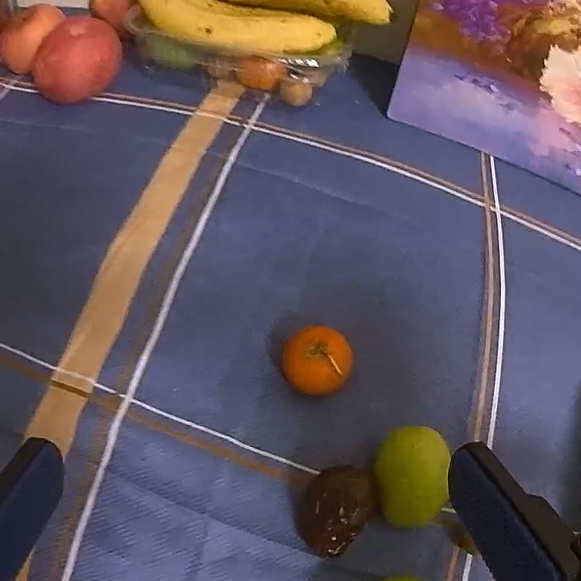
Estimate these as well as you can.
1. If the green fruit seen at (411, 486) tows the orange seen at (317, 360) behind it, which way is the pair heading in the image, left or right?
right
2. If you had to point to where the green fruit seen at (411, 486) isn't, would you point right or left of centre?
left
